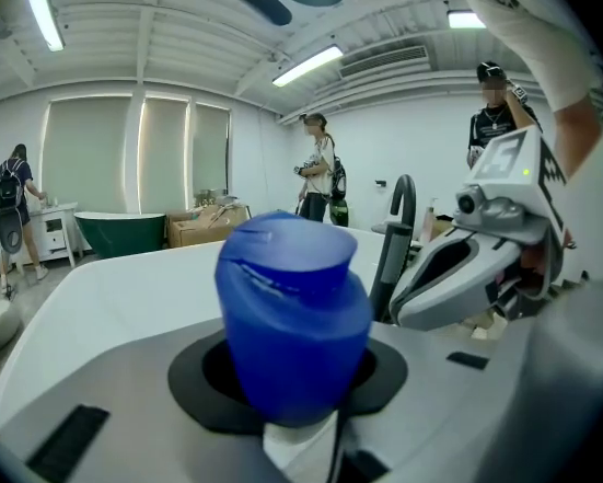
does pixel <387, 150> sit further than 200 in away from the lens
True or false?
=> false
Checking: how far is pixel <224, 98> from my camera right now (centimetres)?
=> 252.3 cm
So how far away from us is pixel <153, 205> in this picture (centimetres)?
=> 222.4 cm
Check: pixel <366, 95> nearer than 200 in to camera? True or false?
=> true
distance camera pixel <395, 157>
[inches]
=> 95.2 in
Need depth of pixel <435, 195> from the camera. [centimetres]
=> 214.4 cm
